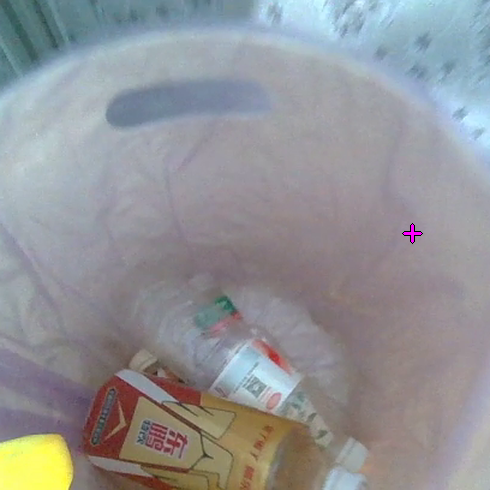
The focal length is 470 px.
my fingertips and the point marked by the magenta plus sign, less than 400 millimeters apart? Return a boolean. true
